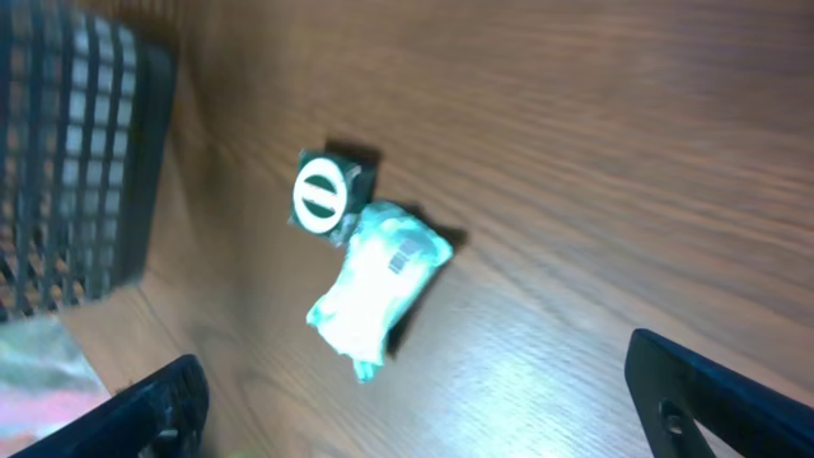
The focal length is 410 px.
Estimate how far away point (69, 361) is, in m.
0.88
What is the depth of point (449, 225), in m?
0.28
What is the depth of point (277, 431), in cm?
40.4
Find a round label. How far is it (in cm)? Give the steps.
Pixel: (321, 188)
Edge pixels: (319, 158), (319, 233)
Size in the image = 233 - 158 = 75 px
Real size: about 5.8 cm
Depth = focal length * real size / size in the image = 410 * 5.8 / 75 = 31.7 cm
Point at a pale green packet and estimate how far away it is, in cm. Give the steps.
Pixel: (400, 252)
Edge pixels: (334, 348), (417, 218)
Size in the image = sqrt((417 - 334)^2 + (348 - 218)^2) = 154 px
Real size: about 11.4 cm
Depth = focal length * real size / size in the image = 410 * 11.4 / 154 = 30.4 cm
